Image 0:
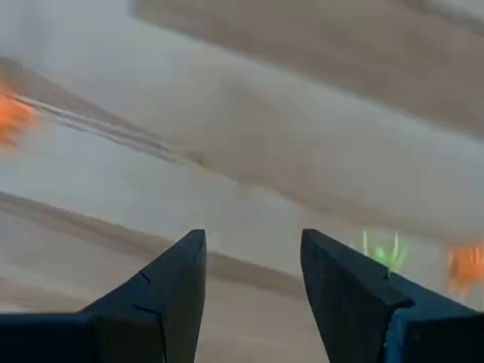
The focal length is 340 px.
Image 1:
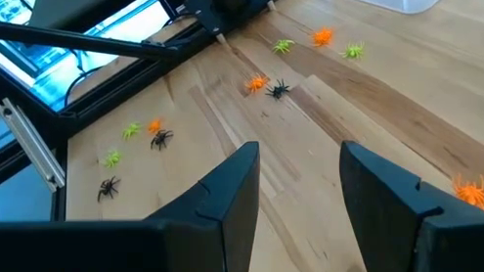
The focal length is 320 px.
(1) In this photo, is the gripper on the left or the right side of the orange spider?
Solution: Left.
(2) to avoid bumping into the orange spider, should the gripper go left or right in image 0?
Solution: Right.
